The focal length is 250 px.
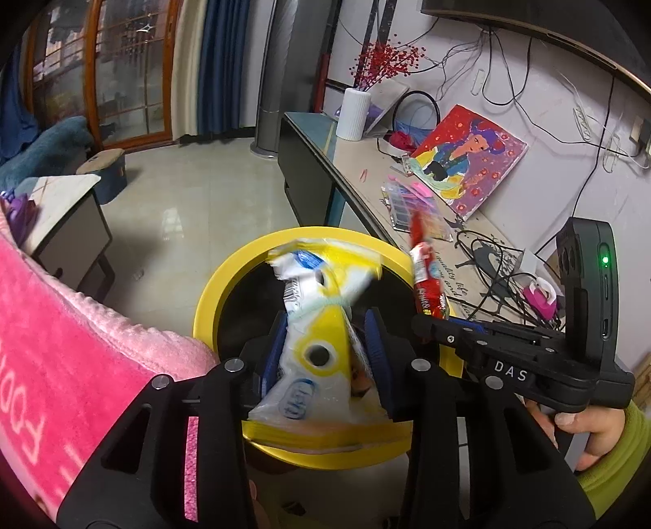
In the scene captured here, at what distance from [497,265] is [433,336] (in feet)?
1.49

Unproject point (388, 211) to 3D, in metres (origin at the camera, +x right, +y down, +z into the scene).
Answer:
(0.143, -0.107, 0.541)

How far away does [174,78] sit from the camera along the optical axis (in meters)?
1.16

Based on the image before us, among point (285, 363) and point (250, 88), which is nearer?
point (285, 363)

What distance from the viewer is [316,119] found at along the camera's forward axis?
101.3 centimetres

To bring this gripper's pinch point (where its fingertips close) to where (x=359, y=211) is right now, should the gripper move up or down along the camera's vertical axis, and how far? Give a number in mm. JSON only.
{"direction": "up", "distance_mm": 148}

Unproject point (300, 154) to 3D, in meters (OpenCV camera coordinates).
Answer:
(-0.089, -0.390, 0.872)

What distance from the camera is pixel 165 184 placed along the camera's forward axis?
122.9 centimetres

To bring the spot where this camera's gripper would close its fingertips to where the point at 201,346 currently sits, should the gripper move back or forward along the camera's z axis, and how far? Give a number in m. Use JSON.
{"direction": "forward", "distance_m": 0.020}

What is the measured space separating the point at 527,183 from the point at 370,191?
448mm

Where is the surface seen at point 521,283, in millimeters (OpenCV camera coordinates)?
(451, 57, 445)

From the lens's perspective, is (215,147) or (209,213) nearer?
(209,213)

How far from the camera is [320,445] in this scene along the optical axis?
64 mm

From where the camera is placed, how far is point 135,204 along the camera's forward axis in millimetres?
1059

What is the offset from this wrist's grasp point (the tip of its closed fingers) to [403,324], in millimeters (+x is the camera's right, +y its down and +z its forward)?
(105, 53, 188)

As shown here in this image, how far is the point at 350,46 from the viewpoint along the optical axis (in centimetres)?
110.2

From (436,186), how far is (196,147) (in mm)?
1752

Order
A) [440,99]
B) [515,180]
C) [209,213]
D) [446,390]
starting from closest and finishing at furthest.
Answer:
[446,390] → [515,180] → [440,99] → [209,213]

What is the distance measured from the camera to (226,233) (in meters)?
1.03

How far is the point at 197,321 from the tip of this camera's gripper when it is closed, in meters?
0.14

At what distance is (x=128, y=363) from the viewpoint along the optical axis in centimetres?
11.7

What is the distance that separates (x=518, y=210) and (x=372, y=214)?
1.425ft

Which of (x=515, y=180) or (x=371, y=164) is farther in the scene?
(x=371, y=164)

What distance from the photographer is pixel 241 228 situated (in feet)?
3.51

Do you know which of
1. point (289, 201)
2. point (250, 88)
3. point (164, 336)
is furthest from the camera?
point (250, 88)

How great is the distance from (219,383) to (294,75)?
1727 millimetres

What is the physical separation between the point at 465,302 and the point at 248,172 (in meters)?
1.41
